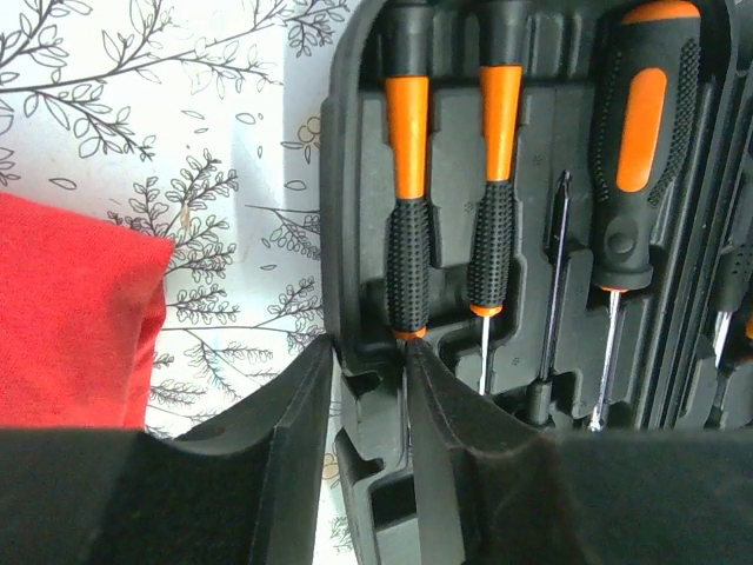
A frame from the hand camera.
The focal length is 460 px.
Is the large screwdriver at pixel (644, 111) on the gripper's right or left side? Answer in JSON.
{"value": "right"}
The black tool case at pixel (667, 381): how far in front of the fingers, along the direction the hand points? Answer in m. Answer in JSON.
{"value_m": 0.017}
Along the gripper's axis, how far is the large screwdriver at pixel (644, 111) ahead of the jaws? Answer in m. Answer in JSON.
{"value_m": 0.043}
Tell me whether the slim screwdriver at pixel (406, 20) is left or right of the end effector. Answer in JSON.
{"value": "right"}
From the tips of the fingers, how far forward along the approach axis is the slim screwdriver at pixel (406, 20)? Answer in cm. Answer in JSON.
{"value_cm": 3.7}
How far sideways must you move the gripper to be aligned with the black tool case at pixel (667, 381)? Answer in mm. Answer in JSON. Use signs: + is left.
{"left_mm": -133}
